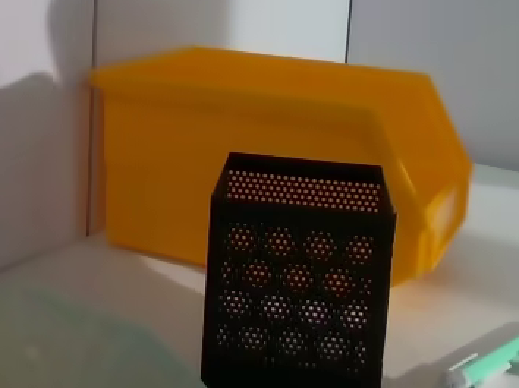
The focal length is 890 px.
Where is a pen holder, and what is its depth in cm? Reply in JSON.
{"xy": [302, 230], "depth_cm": 34.7}
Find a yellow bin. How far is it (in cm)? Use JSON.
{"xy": [185, 109], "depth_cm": 53.2}
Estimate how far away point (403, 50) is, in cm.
90.1
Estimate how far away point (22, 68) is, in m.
0.531
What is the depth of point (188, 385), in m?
0.316
